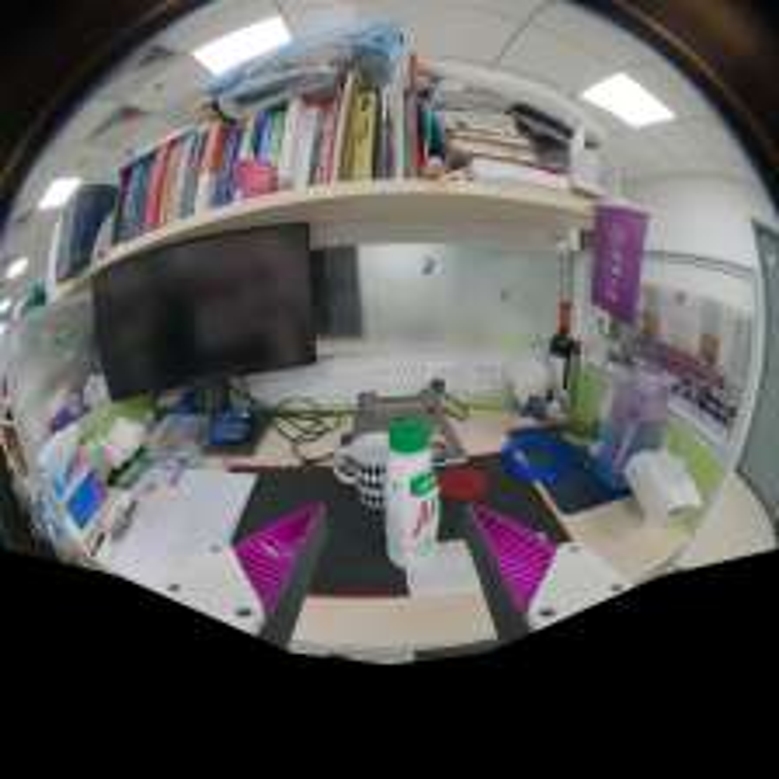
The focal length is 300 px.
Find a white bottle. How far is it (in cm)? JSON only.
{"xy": [412, 506], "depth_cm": 30.9}
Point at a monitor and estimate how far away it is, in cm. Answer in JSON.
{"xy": [227, 304], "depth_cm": 56.4}
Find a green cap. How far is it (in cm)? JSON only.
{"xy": [408, 436], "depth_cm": 30.3}
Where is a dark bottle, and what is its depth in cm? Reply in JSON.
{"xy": [561, 346], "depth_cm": 66.9}
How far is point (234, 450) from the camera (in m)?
0.618
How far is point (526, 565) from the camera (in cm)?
8.4
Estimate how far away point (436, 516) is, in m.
0.331
